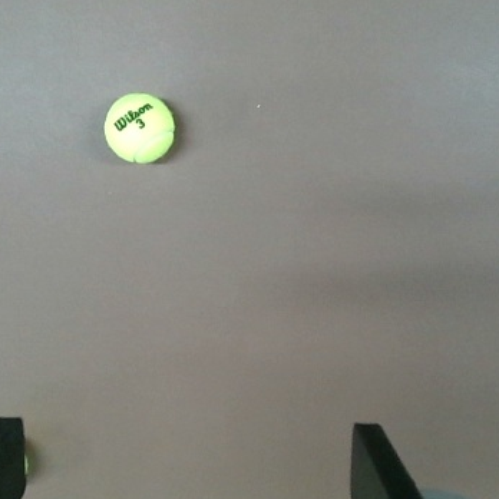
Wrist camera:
In the wrist cam view, is the ball at (141, 128) up or down from where the gripper points, and by how much? In cm, please. Positive means up.
Answer:
+14.0
What's the camera depth reading for the ball at (141, 128)? In cm, please.
Answer:
53.2
Say whether the arm needs to shift left or right to align with the ball at (141, 128).
Answer:
left
